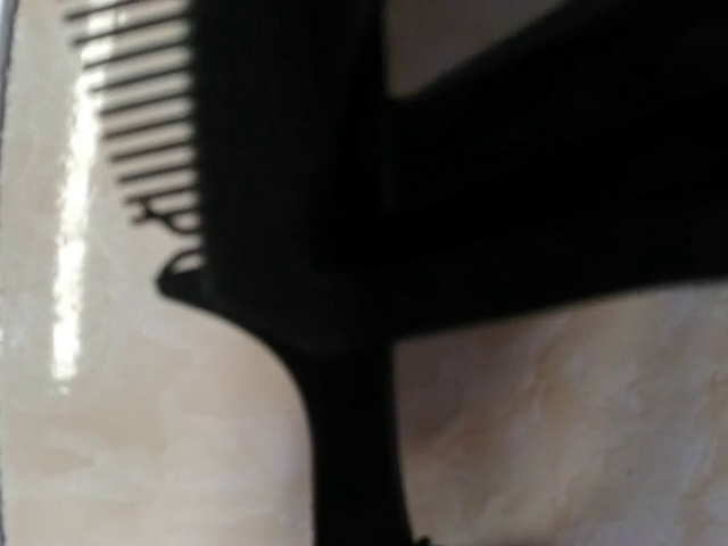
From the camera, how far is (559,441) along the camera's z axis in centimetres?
13.8

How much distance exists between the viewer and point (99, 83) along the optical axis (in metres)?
0.093

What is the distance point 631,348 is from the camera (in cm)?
13.1

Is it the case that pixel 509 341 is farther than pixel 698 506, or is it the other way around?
pixel 698 506

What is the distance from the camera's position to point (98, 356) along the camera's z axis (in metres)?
0.112

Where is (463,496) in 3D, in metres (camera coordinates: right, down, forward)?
(0.027, 0.056, 0.140)

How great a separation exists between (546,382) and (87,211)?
105 mm

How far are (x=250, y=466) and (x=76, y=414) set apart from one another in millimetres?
40

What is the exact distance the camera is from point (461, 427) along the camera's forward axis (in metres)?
0.132

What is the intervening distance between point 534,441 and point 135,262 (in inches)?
3.97

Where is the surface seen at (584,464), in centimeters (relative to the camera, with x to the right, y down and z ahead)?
(5.9, 5.0, 14.3)

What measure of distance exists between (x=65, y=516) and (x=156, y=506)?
0.077 ft

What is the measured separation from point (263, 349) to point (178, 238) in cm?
2.8

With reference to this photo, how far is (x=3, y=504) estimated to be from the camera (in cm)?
12.2

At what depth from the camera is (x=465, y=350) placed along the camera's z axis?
12.4 centimetres

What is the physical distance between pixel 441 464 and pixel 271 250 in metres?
0.105

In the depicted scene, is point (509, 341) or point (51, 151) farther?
point (509, 341)

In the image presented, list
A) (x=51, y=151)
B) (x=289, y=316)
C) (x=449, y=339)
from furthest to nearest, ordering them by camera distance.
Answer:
1. (x=449, y=339)
2. (x=51, y=151)
3. (x=289, y=316)

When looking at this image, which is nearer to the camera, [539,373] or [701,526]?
[539,373]

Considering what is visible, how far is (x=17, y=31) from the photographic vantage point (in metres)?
0.088

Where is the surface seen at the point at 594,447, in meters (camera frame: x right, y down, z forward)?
(0.061, 0.045, 0.141)

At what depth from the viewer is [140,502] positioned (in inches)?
4.99

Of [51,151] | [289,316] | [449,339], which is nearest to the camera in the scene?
[289,316]
